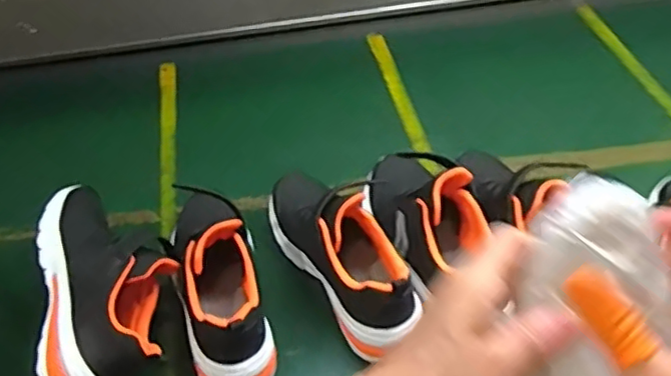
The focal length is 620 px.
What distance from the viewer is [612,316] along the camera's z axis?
294 mm

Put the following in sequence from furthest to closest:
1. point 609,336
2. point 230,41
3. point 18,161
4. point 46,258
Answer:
point 230,41
point 18,161
point 46,258
point 609,336

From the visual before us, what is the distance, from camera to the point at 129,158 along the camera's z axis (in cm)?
99.0

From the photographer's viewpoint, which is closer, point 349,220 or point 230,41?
point 349,220

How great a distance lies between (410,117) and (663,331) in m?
0.596

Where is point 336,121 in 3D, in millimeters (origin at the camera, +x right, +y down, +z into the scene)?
(-4, -108, 1011)

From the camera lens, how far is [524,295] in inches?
13.41

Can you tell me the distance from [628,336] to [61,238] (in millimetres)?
544

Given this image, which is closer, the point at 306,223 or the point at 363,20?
the point at 306,223

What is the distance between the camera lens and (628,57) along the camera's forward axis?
101.3 centimetres

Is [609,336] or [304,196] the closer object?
[609,336]

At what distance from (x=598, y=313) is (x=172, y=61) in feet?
2.745

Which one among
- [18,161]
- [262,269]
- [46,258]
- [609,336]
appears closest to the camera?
[609,336]

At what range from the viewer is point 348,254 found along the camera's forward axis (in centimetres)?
69.3

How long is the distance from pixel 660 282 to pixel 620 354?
0.066 metres

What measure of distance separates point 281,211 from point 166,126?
0.262 m

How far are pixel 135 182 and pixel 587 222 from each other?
803 mm

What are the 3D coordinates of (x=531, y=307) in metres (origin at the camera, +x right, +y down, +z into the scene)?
(0.099, 0.062, 0.339)

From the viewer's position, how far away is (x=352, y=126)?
3.293 ft

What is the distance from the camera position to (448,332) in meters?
0.307

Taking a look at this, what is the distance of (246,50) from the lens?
1.020 m

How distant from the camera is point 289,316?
27.15 inches

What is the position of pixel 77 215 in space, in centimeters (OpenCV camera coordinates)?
(-29.0, 3.1, 65.8)
